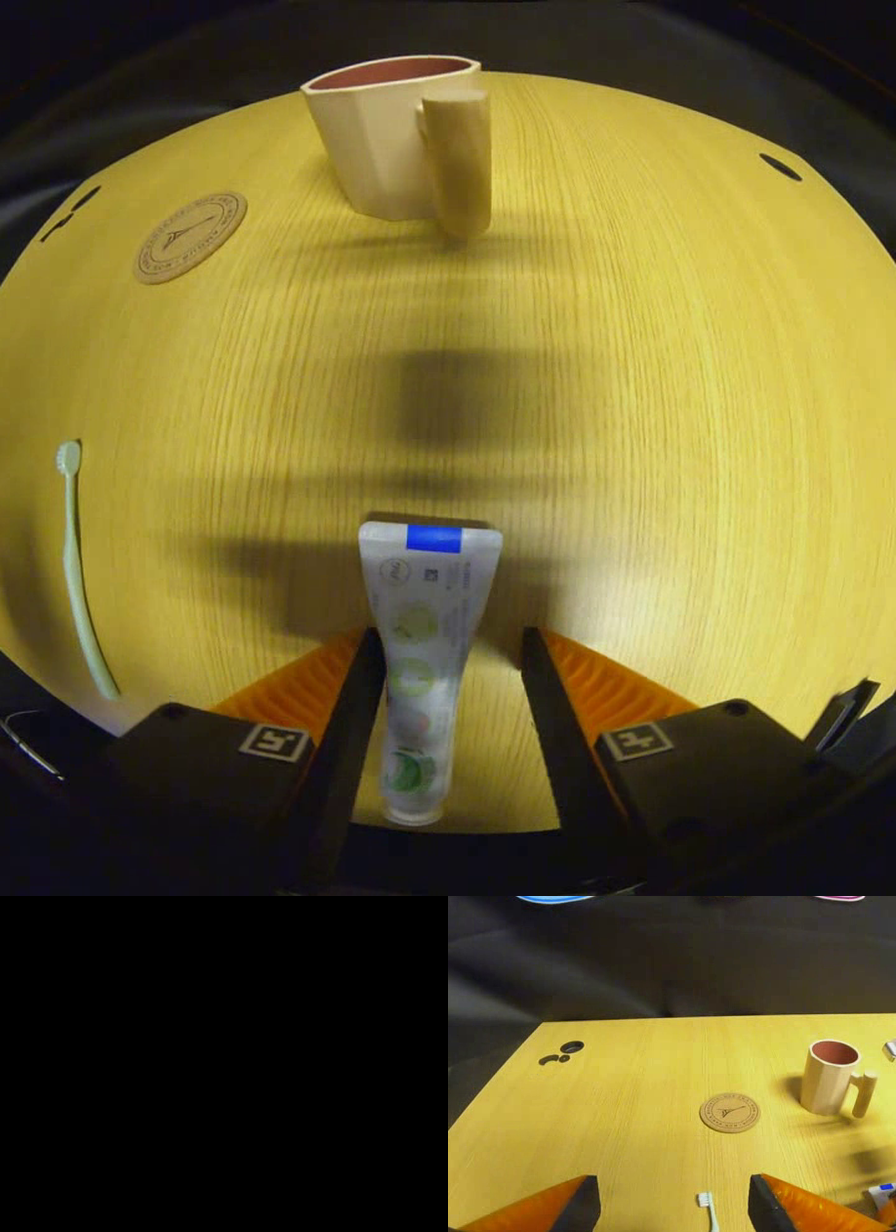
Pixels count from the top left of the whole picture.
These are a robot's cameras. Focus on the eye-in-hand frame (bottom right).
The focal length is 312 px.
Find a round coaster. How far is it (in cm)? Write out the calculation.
Position in the image: (729, 1112)
Opposite edges: (699, 1112), (759, 1112)
Size in the image = 759 - 699 = 60 px
Physical size ≈ 9.0 cm
Distance from the camera = focal length · physical size / size in the image = 312 · 9.0 / 60 = 46.8 cm
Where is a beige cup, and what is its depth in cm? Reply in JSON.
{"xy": [830, 1077], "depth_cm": 38.6}
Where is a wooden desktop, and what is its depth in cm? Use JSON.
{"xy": [638, 1103], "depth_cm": 47.0}
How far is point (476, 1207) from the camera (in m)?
0.28
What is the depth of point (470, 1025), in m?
0.63
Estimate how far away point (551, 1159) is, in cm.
36.4
